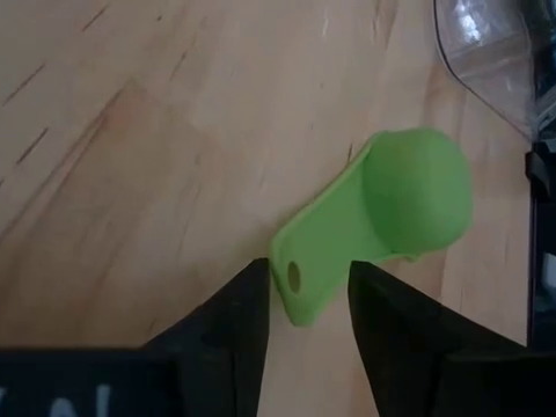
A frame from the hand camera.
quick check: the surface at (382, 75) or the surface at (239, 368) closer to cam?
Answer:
The surface at (239, 368).
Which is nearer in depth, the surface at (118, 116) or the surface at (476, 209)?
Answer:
The surface at (118, 116).
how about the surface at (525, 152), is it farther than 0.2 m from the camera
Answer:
Yes.
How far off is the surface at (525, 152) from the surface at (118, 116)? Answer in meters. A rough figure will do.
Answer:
0.38 m.
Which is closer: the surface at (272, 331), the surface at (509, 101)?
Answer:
The surface at (272, 331).
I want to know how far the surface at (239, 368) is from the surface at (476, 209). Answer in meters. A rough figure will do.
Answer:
0.23 m.
